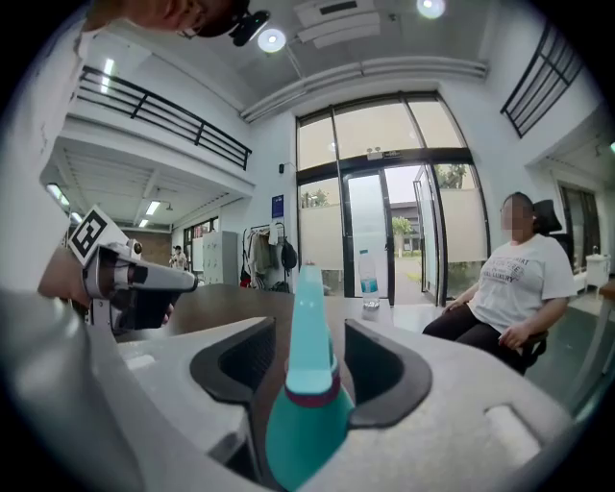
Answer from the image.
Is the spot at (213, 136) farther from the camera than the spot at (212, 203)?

no

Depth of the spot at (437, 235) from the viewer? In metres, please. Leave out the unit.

1.87

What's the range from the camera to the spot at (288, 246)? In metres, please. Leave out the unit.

2.28

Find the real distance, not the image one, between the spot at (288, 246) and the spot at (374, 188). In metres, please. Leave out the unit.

1.79

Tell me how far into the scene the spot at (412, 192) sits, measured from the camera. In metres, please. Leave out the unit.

2.25

